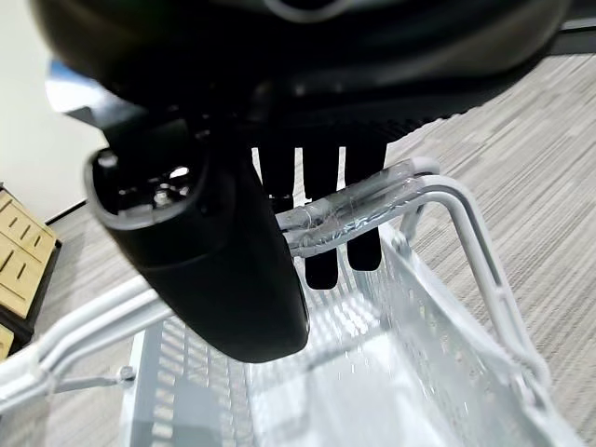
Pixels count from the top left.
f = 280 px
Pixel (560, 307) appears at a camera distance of 58.2 cm.
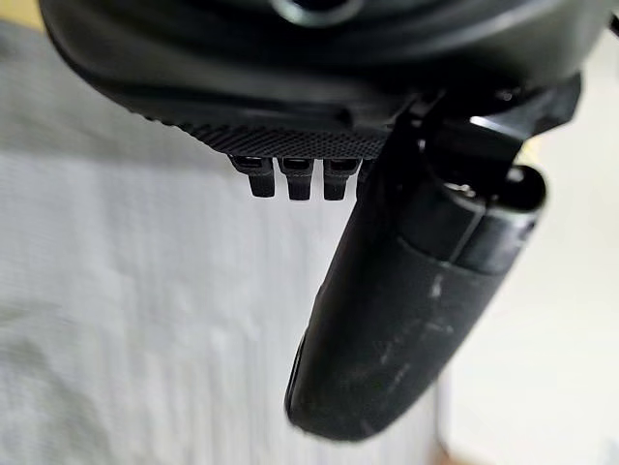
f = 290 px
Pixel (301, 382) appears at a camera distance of 7.8 cm.
